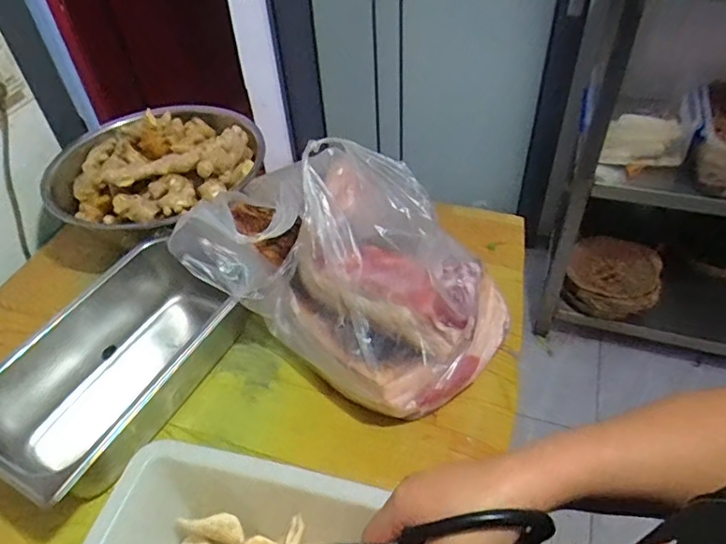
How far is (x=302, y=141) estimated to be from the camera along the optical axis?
178.0cm

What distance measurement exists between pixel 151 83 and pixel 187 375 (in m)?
1.87

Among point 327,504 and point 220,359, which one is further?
point 220,359

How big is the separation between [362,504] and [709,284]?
154.6cm

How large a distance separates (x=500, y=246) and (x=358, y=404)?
32.4 centimetres

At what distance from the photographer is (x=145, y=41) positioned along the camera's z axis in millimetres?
2021

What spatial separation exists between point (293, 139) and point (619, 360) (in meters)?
1.21

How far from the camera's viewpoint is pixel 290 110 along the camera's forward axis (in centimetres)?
171.4

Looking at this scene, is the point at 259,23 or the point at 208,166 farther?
the point at 259,23

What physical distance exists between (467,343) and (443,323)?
46 mm

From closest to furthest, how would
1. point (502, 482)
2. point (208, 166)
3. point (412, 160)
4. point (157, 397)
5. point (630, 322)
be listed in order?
point (502, 482), point (157, 397), point (208, 166), point (630, 322), point (412, 160)

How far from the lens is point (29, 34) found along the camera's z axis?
79.0 cm

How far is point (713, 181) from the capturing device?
3.974 ft

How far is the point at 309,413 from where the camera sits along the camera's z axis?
24.05 inches

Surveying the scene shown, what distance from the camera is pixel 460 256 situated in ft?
2.08

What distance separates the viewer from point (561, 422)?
1.48 meters

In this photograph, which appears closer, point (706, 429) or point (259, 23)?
point (706, 429)

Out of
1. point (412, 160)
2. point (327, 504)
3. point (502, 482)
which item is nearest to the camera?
point (502, 482)

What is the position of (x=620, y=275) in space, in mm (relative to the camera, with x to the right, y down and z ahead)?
(699, 10, 1499)

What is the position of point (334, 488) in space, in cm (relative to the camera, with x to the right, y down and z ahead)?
(-2.3, 17.8, 44.6)

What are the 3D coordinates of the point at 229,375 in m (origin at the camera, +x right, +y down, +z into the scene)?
(-0.162, 0.126, 0.654)

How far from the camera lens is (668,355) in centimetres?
160.1

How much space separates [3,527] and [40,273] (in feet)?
1.29
